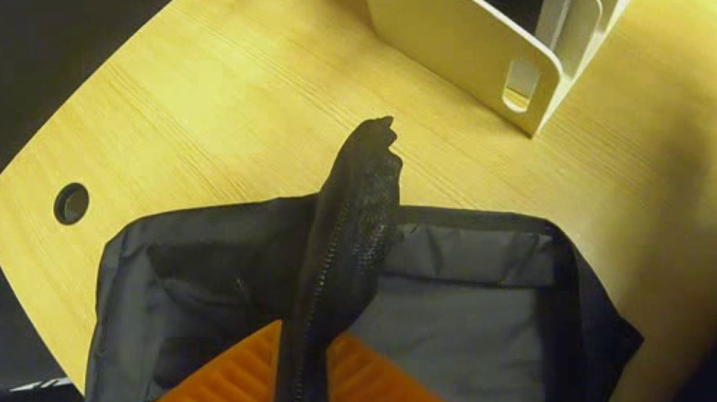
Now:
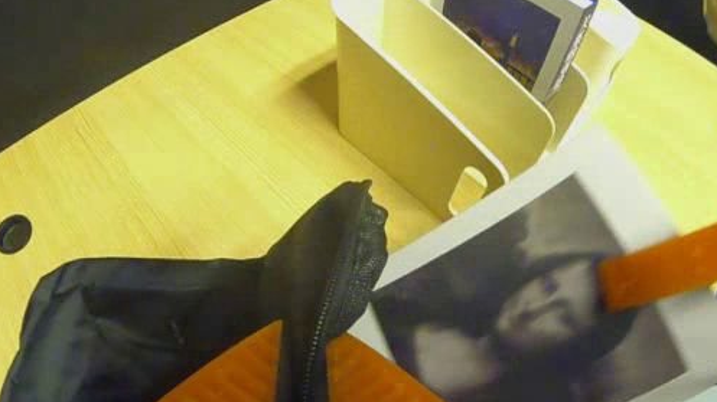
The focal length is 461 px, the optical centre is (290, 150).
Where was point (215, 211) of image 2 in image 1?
[265, 140]
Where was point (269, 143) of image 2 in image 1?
[307, 60]
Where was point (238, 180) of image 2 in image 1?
[284, 107]
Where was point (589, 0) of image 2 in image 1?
out of view
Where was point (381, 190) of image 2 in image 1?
[428, 96]
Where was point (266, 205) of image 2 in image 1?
[315, 125]
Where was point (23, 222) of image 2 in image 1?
[79, 190]
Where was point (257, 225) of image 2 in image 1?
[311, 149]
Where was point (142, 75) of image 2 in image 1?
[165, 19]
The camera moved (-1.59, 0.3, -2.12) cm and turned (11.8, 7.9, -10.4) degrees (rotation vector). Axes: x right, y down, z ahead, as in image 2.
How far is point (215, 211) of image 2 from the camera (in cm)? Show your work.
Match in image 1: (265, 140)
Lens distortion: too large to triangulate
Depth by eye: about 47.2 cm
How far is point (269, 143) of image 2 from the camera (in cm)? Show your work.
Match in image 1: (307, 60)
Lens distortion: too large to triangulate
Depth by eye: about 52.9 cm
